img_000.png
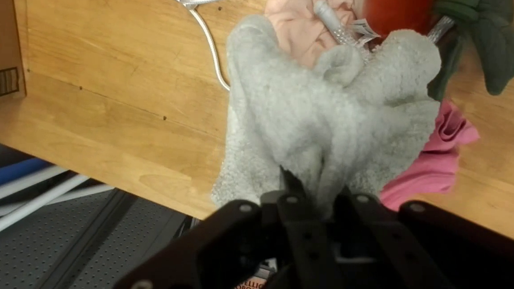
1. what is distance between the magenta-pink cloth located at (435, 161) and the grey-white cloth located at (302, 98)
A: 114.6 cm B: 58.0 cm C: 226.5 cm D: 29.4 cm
D
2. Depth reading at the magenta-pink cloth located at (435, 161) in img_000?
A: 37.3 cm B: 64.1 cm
A
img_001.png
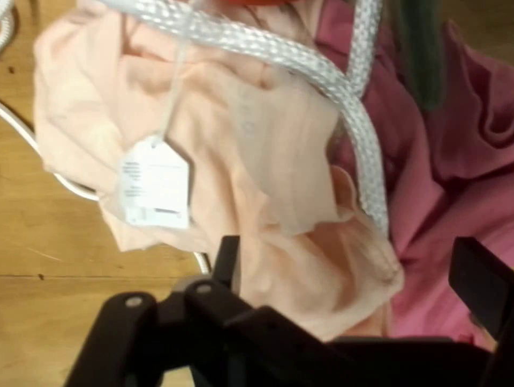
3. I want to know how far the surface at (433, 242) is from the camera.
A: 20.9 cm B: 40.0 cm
A
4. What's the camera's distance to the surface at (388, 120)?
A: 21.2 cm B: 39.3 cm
A
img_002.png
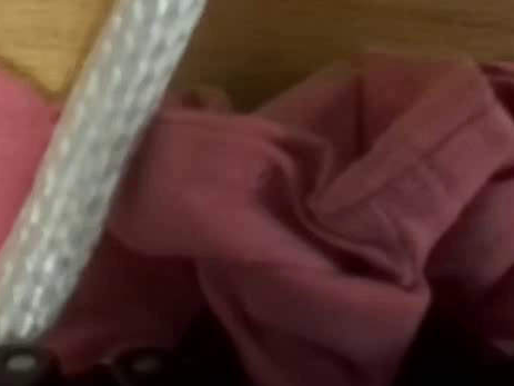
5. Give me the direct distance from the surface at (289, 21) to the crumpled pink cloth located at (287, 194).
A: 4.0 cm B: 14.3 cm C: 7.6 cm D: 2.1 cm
A
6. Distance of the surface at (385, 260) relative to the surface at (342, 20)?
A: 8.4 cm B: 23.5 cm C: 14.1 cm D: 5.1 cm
D
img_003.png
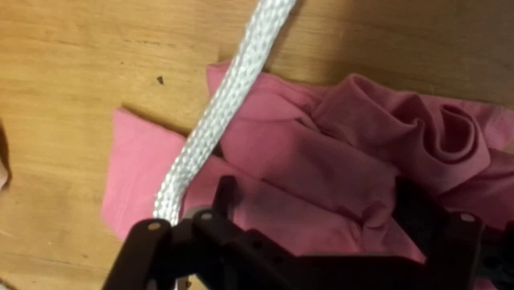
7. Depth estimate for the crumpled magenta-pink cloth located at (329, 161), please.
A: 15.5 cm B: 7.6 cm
A
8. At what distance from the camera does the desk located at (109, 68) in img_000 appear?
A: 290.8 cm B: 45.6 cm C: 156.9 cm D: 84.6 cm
B
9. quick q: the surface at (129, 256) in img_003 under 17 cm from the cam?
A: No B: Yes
B
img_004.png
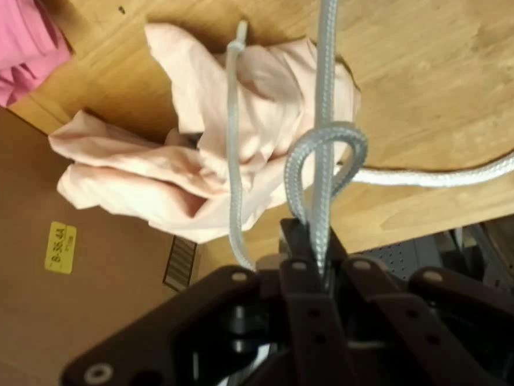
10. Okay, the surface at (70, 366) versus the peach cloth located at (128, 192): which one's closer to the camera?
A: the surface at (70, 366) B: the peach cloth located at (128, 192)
A
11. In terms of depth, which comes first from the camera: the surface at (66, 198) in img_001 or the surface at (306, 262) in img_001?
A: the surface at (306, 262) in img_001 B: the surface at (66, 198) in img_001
A
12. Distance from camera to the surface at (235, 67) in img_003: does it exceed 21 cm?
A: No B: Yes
A
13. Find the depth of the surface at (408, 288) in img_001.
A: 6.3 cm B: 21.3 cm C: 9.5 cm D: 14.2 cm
B
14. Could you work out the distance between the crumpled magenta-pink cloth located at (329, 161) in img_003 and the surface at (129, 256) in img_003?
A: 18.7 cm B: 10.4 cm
B
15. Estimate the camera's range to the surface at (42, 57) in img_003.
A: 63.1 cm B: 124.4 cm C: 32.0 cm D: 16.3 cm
D
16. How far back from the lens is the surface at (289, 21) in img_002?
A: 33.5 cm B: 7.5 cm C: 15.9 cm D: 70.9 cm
C
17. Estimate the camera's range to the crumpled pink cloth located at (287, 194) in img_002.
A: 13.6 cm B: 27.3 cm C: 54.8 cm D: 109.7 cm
A
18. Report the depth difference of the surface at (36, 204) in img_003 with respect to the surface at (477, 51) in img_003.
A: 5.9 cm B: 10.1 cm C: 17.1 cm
A
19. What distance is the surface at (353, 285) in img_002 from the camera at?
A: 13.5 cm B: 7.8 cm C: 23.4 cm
A
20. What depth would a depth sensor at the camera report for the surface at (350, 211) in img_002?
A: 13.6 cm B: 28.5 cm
A
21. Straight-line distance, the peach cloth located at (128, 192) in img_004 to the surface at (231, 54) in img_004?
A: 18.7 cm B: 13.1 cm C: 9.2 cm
B
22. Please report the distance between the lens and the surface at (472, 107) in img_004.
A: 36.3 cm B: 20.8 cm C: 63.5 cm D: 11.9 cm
A
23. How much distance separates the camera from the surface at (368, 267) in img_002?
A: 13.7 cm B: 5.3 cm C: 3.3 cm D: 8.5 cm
A
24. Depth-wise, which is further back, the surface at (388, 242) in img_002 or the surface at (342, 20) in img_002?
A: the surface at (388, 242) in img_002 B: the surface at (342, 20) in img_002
B
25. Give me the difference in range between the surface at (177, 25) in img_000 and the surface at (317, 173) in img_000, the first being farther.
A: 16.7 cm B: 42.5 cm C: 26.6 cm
C
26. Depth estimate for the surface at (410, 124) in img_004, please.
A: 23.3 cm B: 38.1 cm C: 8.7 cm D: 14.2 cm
B
